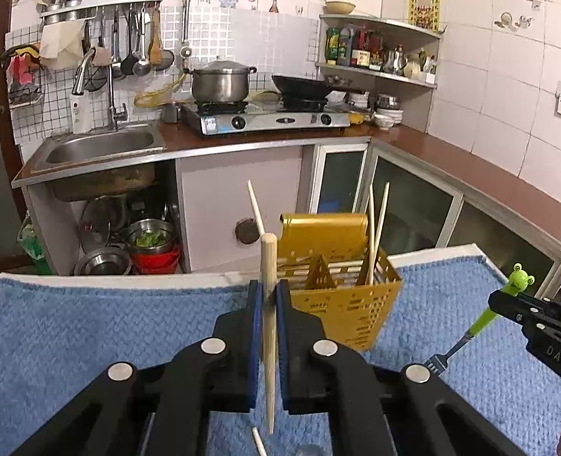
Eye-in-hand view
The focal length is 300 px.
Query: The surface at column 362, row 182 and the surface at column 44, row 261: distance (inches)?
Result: about 62.7 in
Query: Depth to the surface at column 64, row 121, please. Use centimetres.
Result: about 112.3 cm
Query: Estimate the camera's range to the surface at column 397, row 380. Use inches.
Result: about 2.6 in
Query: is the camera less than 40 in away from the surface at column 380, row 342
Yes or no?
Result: yes
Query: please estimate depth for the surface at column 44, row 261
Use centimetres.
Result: about 102.4 cm
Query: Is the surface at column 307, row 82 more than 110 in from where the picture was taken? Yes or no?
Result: no
